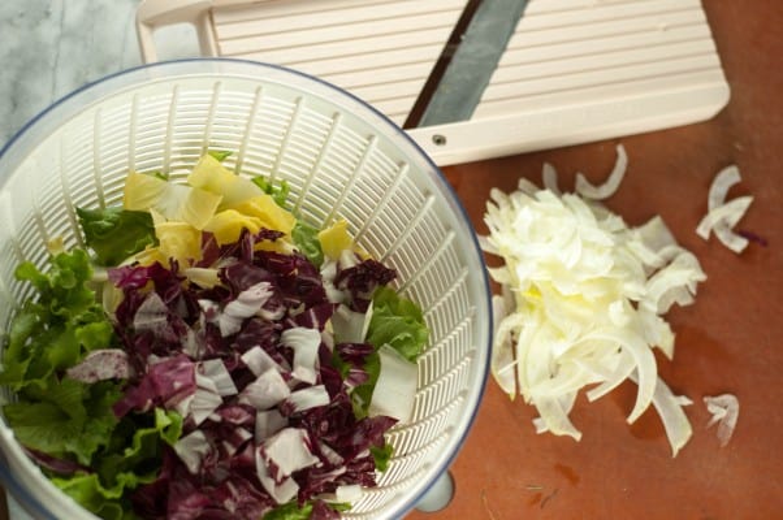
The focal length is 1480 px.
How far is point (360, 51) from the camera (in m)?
0.893
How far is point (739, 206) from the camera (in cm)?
94.0
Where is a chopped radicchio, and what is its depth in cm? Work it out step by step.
Pixel: (363, 281)
Endpoints: (341, 289), (393, 269)
Size in pixels = √((393 − 341)² + (289 − 269)²) = 56 px
Physical size ≈ 2.9 cm
Distance from the camera = focal length × physical size / size in pixels = 1480 × 2.9 / 56 = 76.6 cm
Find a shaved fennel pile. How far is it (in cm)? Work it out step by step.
Pixel: (583, 300)
Endpoints: (546, 165), (674, 454)
Size in pixels = √((674 − 546)² + (454 − 165)²) = 316 px
Physical size ≈ 18.7 cm
Distance from the camera = focal length × physical size / size in pixels = 1480 × 18.7 / 316 = 87.6 cm
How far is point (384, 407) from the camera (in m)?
0.741
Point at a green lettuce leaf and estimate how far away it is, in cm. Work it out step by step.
Pixel: (116, 233)
Endpoints: (82, 229), (155, 238)
Size in pixels = √((155 − 82)² + (238 − 229)²) = 74 px
Physical size ≈ 3.7 cm
Distance from the camera = focal length × physical size / size in pixels = 1480 × 3.7 / 74 = 74.0 cm
